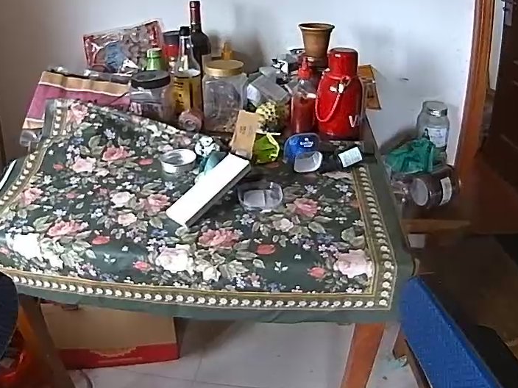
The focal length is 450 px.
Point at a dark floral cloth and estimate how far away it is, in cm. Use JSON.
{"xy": [146, 245], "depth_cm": 67.1}
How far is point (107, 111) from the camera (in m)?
0.994
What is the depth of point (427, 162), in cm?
110.0
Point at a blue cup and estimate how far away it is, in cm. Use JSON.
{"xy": [302, 145], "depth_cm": 82.4}
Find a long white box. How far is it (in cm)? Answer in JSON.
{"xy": [210, 187], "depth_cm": 73.8}
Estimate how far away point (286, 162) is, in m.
0.883
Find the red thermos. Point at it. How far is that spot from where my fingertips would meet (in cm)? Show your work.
Where the fingertips would meet: pixel (210, 274), depth ≈ 12.9 cm
Red thermos: pixel (341, 95), depth ≈ 89.6 cm
Forward = object depth - fingertip depth = 89.6 - 12.9 = 76.7 cm
Right of the fingertips ≈ 27.6 cm
Down from the fingertips ≈ -14.9 cm
Distance = √(forward² + right² + down²) = √(76.7² + 27.6² + (-14.9)²) = 82.9 cm
